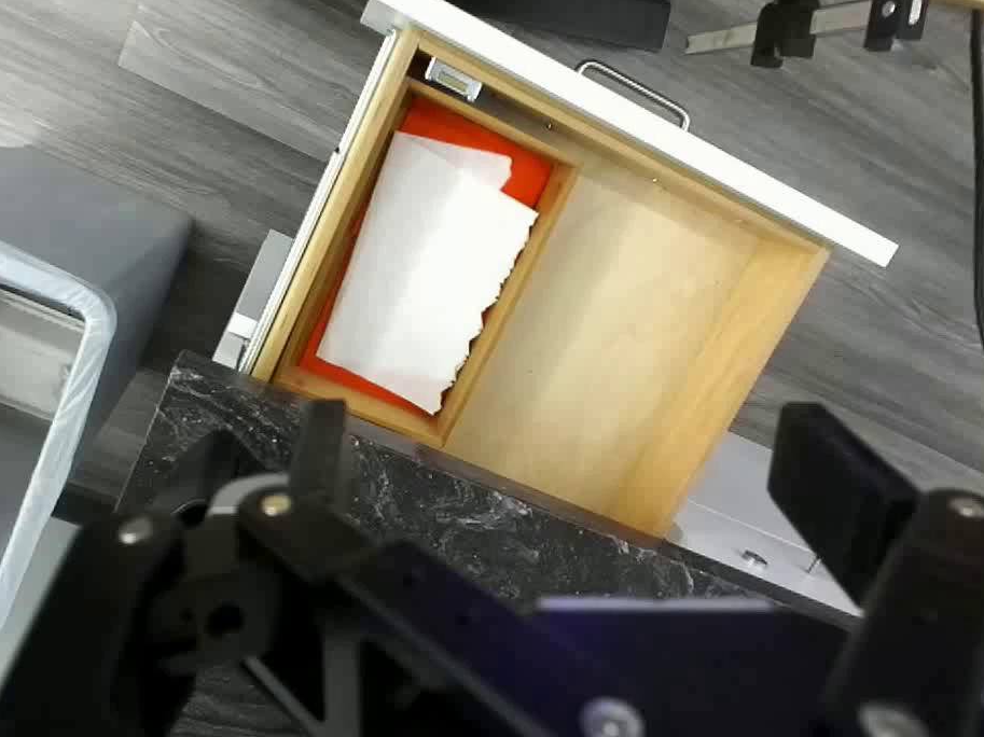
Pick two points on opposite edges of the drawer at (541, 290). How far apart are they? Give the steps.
Real size ~ 39.0 cm
Edges: (325, 176), (744, 398)
Apparent size = sqrt((744 - 325)**2 + (398 - 176)**2) = 474 px
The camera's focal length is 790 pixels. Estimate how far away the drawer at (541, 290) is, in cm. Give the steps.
Depth = focal length * real size / apparent size = 790 * 39.0 / 474 = 65.0 cm
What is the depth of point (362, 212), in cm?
64.0
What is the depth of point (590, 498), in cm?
76.0
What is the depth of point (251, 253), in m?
1.357
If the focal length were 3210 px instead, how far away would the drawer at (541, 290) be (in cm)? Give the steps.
Depth = focal length * real size / apparent size = 3210 * 39.0 / 474 = 264.1 cm
